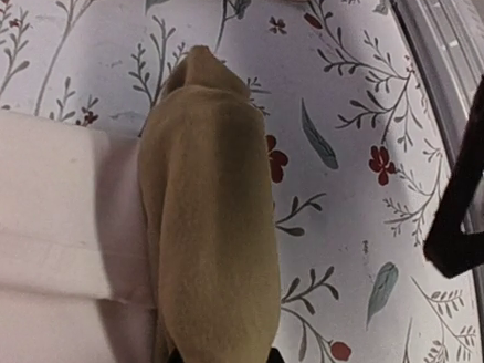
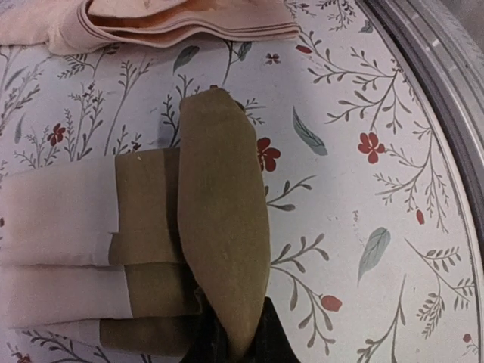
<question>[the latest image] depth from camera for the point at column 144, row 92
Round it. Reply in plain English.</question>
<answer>The estimated depth of the point at column 144, row 92 from the camera is 0.14m.</answer>
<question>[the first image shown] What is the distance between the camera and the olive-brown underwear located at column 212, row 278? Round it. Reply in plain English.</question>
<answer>The camera's distance to the olive-brown underwear located at column 212, row 278 comes out to 0.08m.</answer>
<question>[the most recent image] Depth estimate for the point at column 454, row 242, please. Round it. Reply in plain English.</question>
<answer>The range from the camera to the point at column 454, row 242 is 0.11m.</answer>
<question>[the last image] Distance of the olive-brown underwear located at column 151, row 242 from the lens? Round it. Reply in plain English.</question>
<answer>The distance between the lens and the olive-brown underwear located at column 151, row 242 is 0.10m.</answer>
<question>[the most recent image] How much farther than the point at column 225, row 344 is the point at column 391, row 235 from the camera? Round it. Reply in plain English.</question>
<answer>The camera's distance to the point at column 391, row 235 is greater than its distance to the point at column 225, row 344 by 0.05m.</answer>
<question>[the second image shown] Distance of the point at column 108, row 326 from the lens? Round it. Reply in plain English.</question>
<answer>The point at column 108, row 326 sits 0.09m from the camera.</answer>
